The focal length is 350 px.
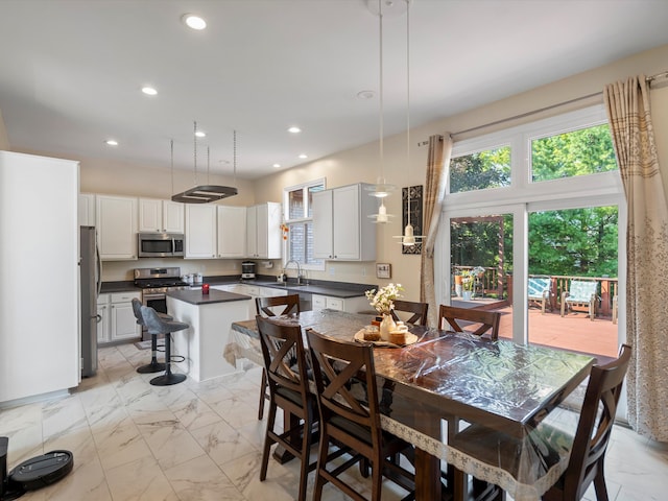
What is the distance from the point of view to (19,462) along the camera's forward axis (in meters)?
2.41

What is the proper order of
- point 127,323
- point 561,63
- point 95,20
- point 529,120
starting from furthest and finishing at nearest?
point 127,323, point 529,120, point 561,63, point 95,20

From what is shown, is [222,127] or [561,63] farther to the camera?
[222,127]

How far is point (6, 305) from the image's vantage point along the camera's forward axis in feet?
10.3

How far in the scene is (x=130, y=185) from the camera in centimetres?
604

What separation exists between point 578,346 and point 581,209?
4.09ft

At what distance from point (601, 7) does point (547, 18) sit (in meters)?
0.29

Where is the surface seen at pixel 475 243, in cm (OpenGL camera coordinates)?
(153, 7, -382)

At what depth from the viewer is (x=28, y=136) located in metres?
4.49

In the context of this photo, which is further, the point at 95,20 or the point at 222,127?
the point at 222,127

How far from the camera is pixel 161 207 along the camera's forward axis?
6.00 m

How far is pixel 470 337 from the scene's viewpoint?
2422 millimetres

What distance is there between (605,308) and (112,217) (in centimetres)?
640

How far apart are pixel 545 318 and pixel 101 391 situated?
14.7ft

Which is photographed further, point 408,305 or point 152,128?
point 152,128

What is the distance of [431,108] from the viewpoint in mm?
3703

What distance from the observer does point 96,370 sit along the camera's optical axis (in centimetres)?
409

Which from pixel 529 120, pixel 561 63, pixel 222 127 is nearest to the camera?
pixel 561 63

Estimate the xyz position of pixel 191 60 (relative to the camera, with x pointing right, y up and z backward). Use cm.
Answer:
(-111, 148, -275)

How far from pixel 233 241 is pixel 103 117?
3248 millimetres

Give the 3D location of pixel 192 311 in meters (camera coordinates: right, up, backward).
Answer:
(-1.60, -0.69, -3.99)

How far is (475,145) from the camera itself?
3.78 metres

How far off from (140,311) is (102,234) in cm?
232
